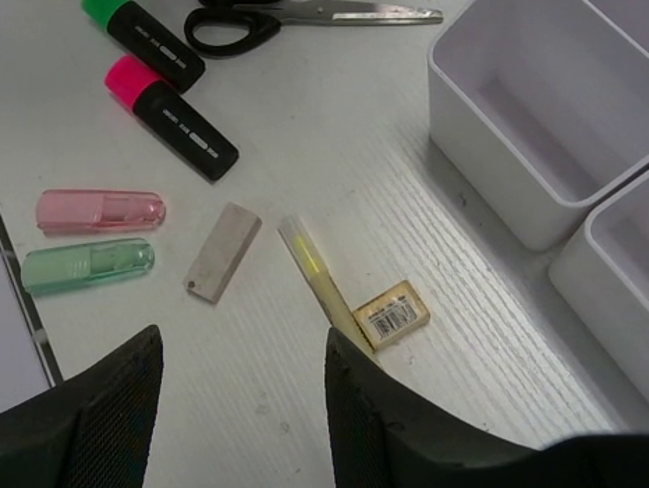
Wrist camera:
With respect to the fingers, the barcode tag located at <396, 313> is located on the right.
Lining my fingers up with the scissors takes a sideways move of 0.3 centimeters to the right.
